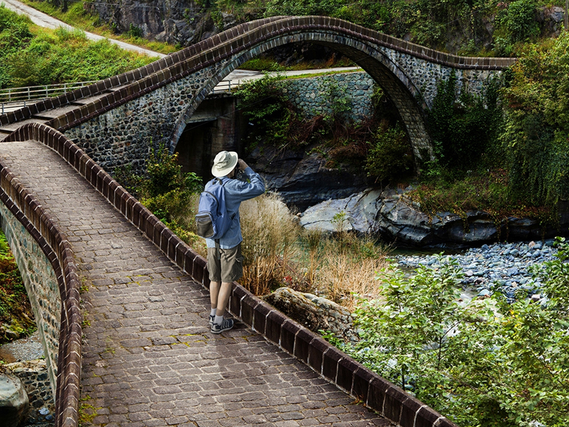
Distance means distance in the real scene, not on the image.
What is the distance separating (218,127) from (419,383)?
64.4 feet

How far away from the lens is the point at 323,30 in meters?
21.4

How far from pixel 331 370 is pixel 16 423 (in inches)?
424

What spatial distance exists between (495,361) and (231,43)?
523 inches

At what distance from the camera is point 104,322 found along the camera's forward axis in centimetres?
783

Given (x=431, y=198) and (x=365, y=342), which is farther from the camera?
(x=431, y=198)

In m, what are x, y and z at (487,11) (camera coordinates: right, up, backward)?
(7.04, 7.02, -26.92)

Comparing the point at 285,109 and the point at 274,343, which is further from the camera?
the point at 285,109

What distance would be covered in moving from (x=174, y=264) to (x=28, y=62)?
2701 centimetres

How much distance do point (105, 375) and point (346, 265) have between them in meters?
8.37

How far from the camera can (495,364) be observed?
762 cm

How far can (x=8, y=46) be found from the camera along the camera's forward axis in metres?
39.5

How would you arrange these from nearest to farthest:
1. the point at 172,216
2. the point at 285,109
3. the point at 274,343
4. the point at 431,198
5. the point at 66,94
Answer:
the point at 274,343
the point at 172,216
the point at 66,94
the point at 431,198
the point at 285,109

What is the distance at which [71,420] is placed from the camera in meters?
5.91

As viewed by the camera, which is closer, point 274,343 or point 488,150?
point 274,343

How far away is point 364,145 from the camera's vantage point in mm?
25858

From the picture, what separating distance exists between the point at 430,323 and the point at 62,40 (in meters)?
35.0

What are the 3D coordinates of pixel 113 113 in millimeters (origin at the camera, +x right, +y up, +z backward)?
(-3946, 2311, -17400)

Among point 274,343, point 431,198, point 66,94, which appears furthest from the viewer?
point 431,198

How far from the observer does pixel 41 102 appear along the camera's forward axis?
18317 millimetres

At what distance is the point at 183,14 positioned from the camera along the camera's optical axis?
3655 cm

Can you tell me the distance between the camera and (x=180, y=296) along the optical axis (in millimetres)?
8483

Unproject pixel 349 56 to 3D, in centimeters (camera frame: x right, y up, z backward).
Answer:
(199, 480, -2340)
